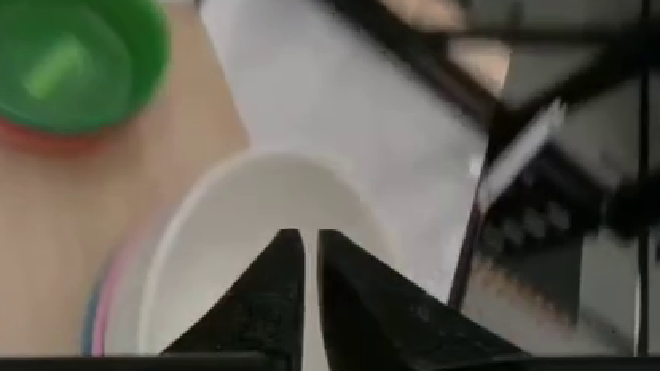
Q1. Report the depth value at the point at <357, 351>. I need it in mm.
A1. 78 mm

Q2. The point at <448, 94> — depth? I need it in mm.
A2. 753 mm

Q3. Tell me how far into the scene the point at <372, 185> sits, measured from the camera. I need it in mm.
A3. 627 mm

Q4. I'd like the distance from the camera to the point at <474, 218>. I need it in mm.
A4. 707 mm

Q5. I want to know how far the point at <271, 45> is from the camera. I need it in mm.
A5. 612 mm

Q6. What depth does the camera see the point at <517, 145> at? I need it in mm.
A6. 715 mm

Q7. please estimate depth for the point at <351, 152>
I need it in mm.
A7. 626 mm

